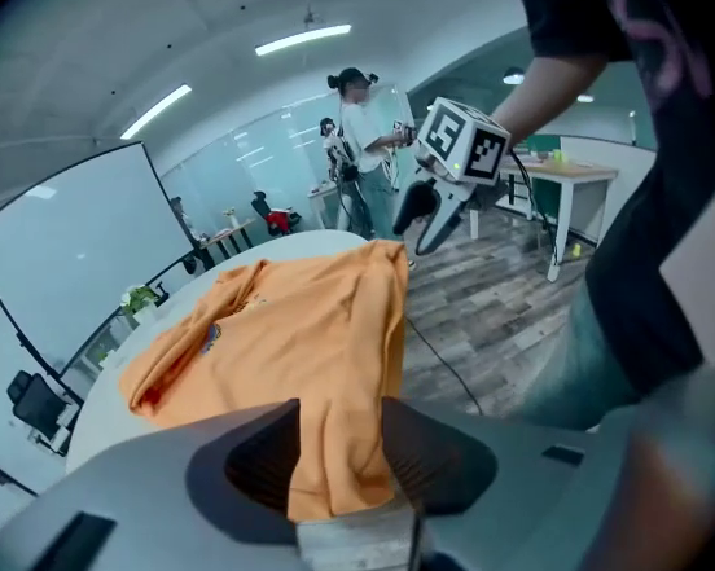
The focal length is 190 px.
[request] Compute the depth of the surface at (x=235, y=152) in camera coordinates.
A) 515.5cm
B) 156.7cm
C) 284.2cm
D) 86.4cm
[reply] C) 284.2cm
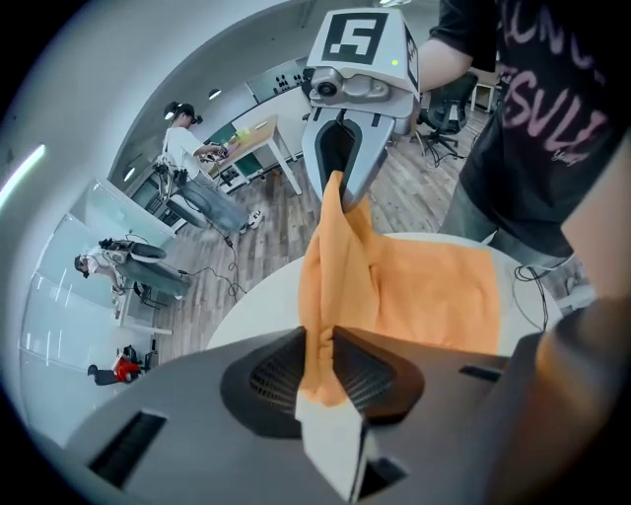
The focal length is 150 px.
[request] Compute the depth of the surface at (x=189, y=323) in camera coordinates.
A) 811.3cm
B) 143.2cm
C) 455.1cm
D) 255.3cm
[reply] B) 143.2cm
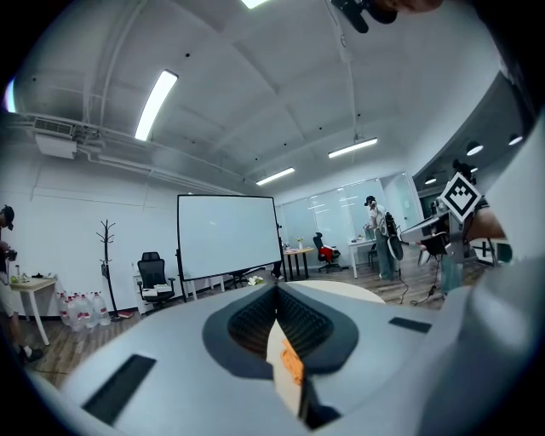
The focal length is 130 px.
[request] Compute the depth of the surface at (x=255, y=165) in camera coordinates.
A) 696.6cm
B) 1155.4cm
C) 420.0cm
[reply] C) 420.0cm
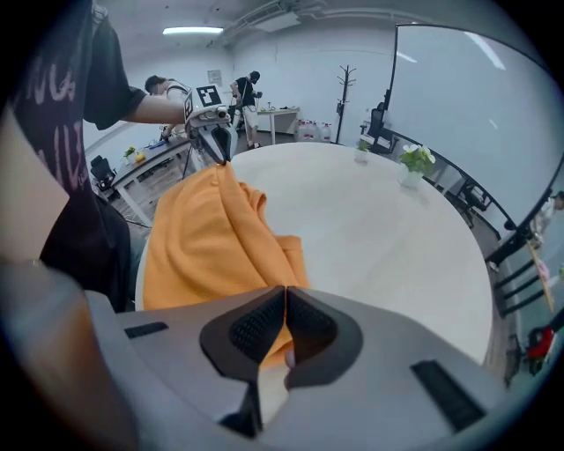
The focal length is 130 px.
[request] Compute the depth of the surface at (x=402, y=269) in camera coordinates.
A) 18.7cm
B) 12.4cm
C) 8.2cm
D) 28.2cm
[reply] A) 18.7cm
